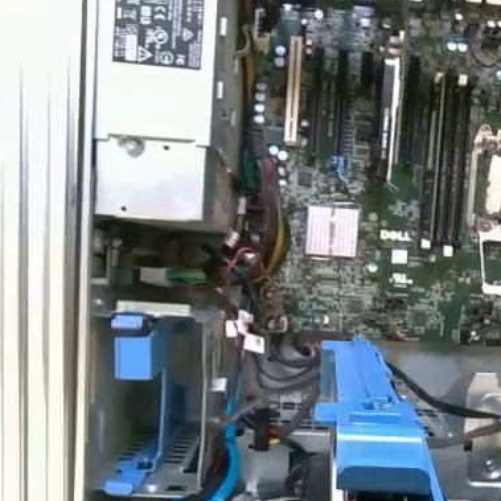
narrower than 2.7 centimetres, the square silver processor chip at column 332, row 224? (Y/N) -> N
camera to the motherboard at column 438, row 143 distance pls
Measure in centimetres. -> 45.7 centimetres
